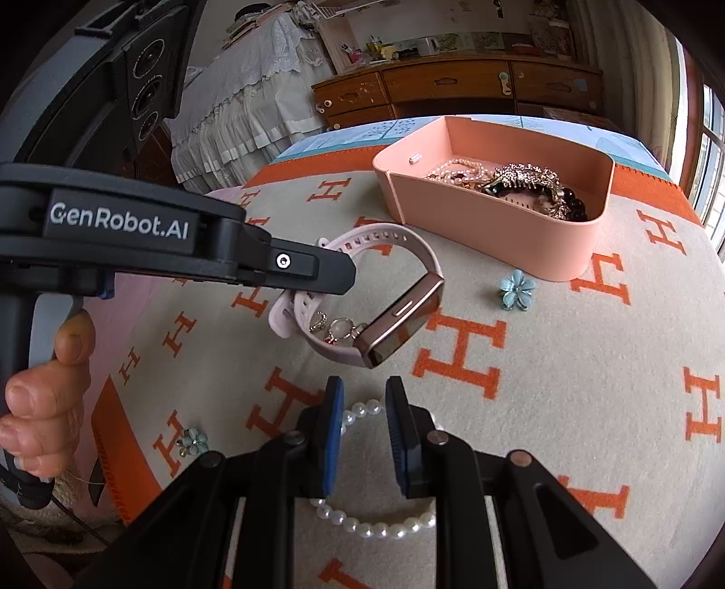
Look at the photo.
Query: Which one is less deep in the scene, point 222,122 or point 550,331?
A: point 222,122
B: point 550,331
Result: B
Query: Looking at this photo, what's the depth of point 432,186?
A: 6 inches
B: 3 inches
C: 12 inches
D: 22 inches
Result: A
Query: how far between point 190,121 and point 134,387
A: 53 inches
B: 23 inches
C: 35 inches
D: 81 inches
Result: D
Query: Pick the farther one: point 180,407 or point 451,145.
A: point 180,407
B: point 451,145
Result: B
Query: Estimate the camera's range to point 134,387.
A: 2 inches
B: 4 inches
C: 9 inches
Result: C
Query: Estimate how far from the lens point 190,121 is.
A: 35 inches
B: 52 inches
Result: B
